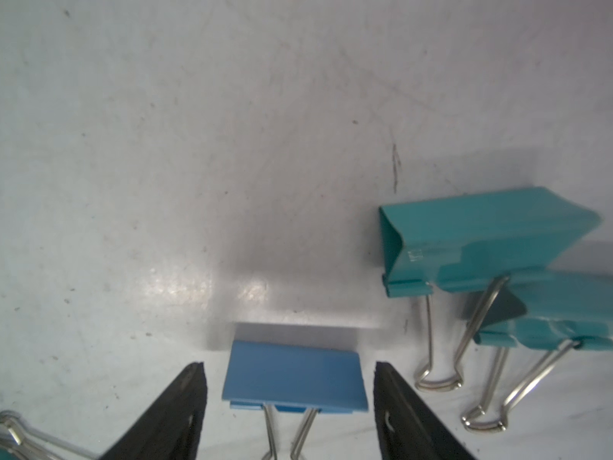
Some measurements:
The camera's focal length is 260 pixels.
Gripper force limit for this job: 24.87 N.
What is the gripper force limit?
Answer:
24.87 N
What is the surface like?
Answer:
A scuffed, light grey surface
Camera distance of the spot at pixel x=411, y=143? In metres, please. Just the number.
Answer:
0.079
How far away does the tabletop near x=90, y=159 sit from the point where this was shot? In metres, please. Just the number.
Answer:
0.073
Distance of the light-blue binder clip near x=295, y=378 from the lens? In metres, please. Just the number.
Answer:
0.093
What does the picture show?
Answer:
Blue and teal binder clips lie on a scuffed, pale surface, with one blue clip between two dark gripper fingers.
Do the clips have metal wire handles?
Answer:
Yes, they have silver metal wire handles.
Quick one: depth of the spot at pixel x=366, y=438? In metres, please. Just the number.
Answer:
0.123
